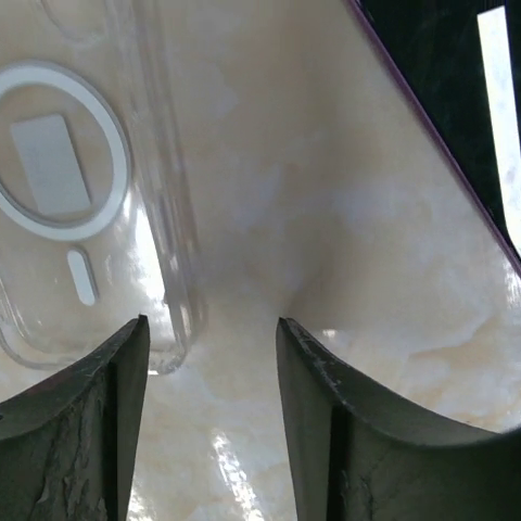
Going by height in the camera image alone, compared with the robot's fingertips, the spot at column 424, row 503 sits lower.
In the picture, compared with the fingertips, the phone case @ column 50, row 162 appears higher.
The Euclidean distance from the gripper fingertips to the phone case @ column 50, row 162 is 74mm.
